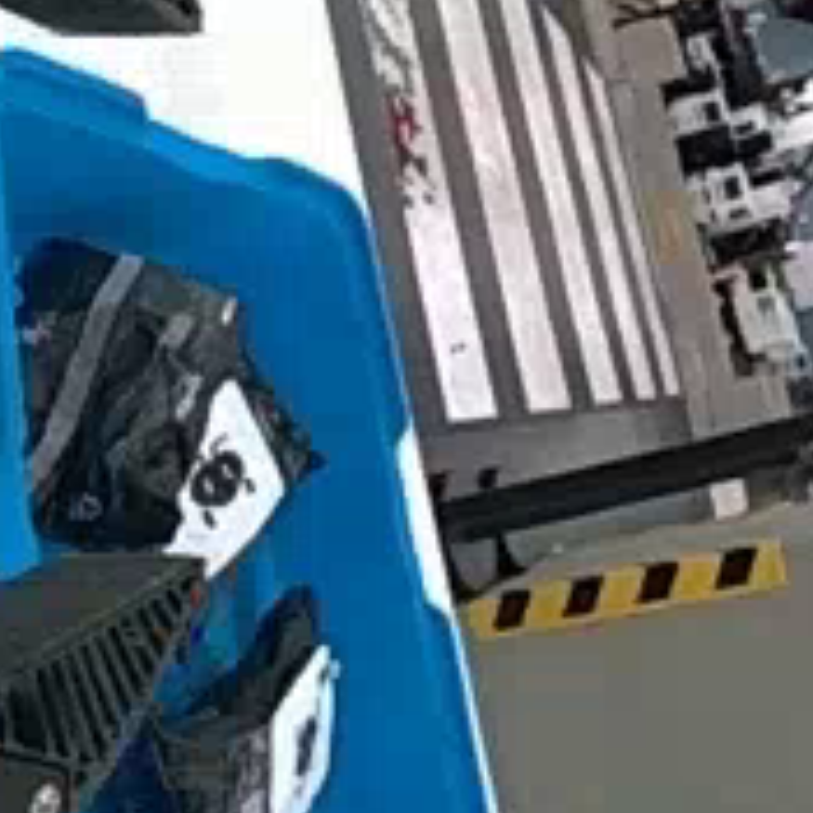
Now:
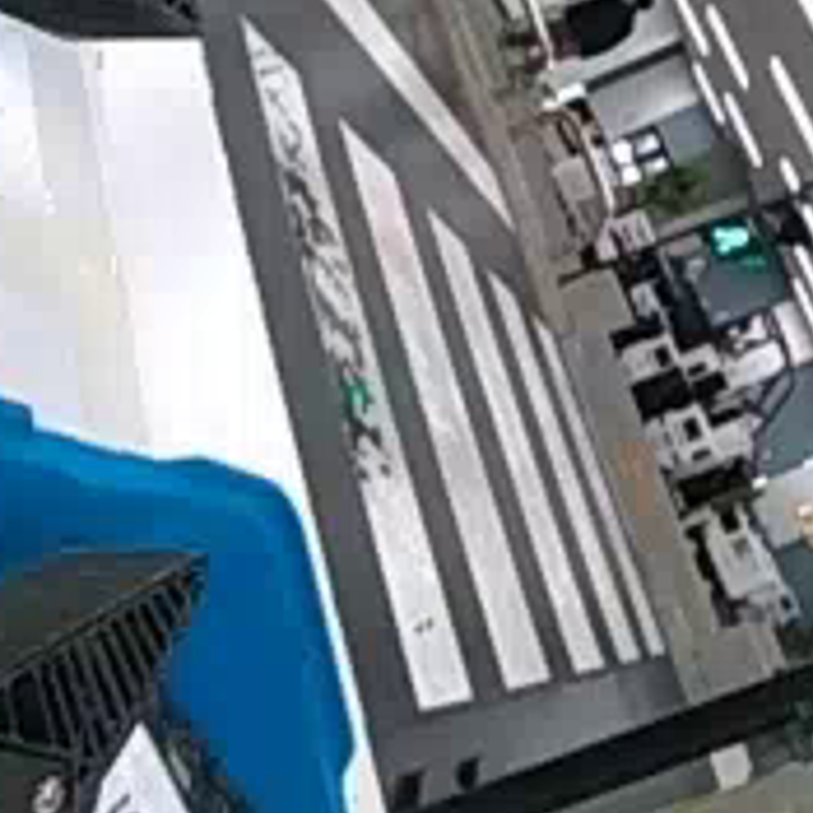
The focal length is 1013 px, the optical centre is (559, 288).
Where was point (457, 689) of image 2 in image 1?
[483, 407]
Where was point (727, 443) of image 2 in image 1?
[765, 205]
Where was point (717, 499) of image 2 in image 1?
[748, 257]
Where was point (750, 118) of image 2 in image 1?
out of view
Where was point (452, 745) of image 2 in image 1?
[476, 454]
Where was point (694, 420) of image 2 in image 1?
[735, 179]
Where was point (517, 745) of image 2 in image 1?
[535, 459]
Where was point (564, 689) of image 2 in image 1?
[582, 417]
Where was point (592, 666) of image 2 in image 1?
[610, 399]
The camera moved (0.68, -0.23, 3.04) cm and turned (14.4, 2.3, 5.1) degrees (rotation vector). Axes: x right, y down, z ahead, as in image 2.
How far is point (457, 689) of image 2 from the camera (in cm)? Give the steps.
In image 1: (483, 407)
Lens distortion: small
Without the rotation = (483, 407) rotated by (-14.4, -2.3, -5.1) degrees = (459, 688)
Disparity in x = 459 - 457 = 2 px, too small to triangulate
Depth by eye: about 280.9 cm
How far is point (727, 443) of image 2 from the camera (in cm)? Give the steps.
In image 1: (765, 205)
Lens distortion: small
Without the rotation = (765, 205) rotated by (-14.4, -2.3, -5.1) degrees = (728, 444)
Disparity in x = 728 - 727 = 1 px, too small to triangulate
Depth by eye: about 868.0 cm
